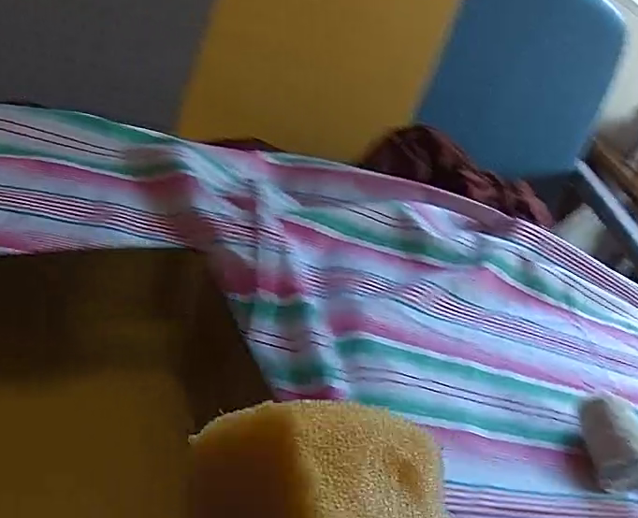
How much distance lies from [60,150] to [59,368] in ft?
0.75

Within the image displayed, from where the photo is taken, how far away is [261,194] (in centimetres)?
44.9

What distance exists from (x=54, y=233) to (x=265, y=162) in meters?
0.27

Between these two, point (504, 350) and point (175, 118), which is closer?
point (504, 350)

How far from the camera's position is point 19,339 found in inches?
11.02

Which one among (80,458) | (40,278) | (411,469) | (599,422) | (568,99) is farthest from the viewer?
(568,99)

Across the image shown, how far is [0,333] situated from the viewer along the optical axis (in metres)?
0.27

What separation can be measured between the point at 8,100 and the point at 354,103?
0.59m

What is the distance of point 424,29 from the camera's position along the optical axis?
3.089 ft

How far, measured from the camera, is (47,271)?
0.884 feet

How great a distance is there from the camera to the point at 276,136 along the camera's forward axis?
0.99 metres

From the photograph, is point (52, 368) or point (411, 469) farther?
point (52, 368)

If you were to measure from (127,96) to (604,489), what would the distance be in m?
0.89

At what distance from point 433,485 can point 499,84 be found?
40.06 inches

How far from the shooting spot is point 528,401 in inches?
15.83

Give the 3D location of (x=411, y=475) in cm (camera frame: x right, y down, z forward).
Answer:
(1.8, 4.2, 10.6)

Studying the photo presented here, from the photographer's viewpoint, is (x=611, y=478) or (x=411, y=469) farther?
(x=611, y=478)

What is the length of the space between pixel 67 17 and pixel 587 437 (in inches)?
36.87

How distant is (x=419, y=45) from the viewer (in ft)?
3.13

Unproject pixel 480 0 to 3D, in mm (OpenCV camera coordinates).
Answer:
(277, -481, 935)

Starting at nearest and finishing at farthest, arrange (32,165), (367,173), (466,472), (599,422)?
(466,472) < (599,422) < (32,165) < (367,173)

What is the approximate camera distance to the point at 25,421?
0.24 metres

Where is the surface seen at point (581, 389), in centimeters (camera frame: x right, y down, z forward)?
(22.6, 10.2, 44.9)
